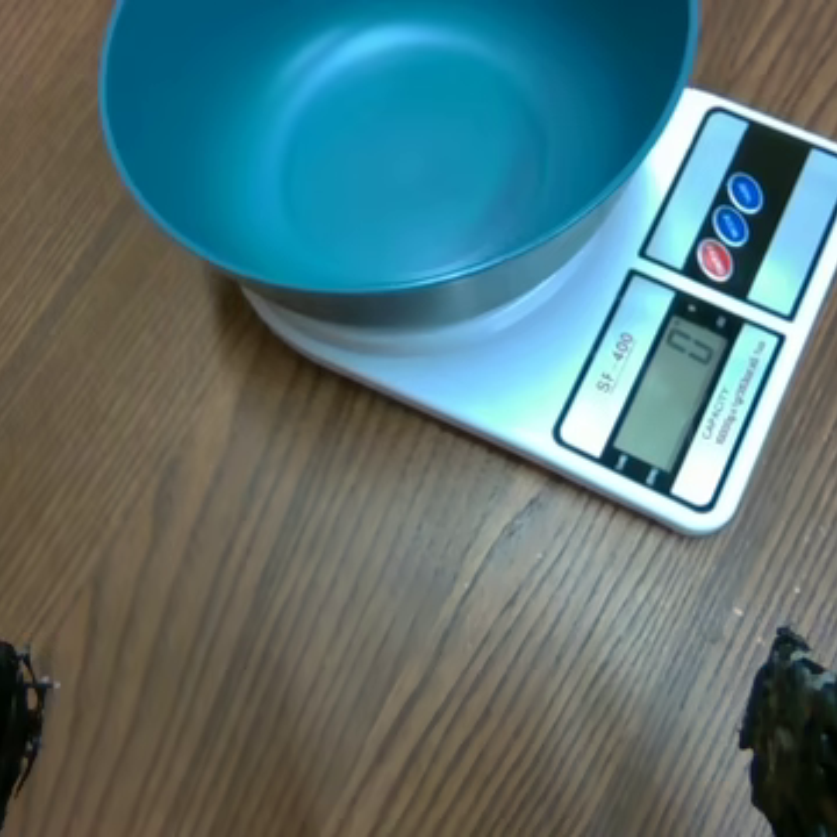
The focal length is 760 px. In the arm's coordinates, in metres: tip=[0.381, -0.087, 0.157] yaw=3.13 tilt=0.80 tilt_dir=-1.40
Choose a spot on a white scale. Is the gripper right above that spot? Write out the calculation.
White scale: pixel (619, 375)
Where the gripper would land: (485, 679)
Gap right in the picture ≈ 0.049 m
Gap up in the picture ≈ 0.096 m
Picture right, in the arm's axes = (cos(yaw), sin(yaw)) = (cos(3.13), sin(3.13)) = (-1.000, 0.012)
Picture up, in the arm's axes = (-sin(yaw), cos(yaw)) = (-0.012, -1.000)
Move = gap right × picture right + gap up × picture up = 0.049 × (-1.000, 0.012) + 0.096 × (-0.012, -1.000) = (-0.050, -0.095) m
New position = tip + move = (0.381, -0.087) + (-0.050, -0.095) = (0.331, -0.182) m
Distance to move = √((-0.050)² + (-0.095)²) = 0.107 m
Lined up (within 0.02 m)? 0.107 ≥ 0.02, so no
